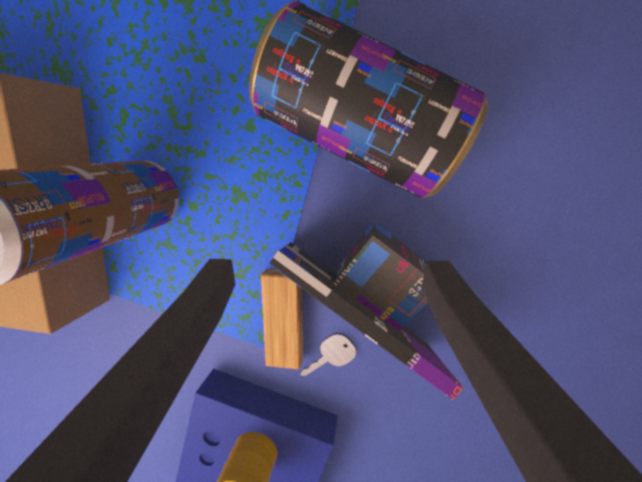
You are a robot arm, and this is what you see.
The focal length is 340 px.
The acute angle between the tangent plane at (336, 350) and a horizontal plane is 0 deg.
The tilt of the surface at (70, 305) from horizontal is 90 deg.
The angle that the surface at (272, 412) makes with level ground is 90 deg.
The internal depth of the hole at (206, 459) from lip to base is 0.4 cm.
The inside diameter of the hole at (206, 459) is 1.4 cm.
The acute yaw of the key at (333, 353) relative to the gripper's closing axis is 41 deg.
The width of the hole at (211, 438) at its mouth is 1.6 cm.
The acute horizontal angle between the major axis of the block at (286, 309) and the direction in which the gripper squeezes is 90 deg.
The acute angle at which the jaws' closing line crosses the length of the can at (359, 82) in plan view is 26 deg.
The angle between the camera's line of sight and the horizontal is 72 deg.
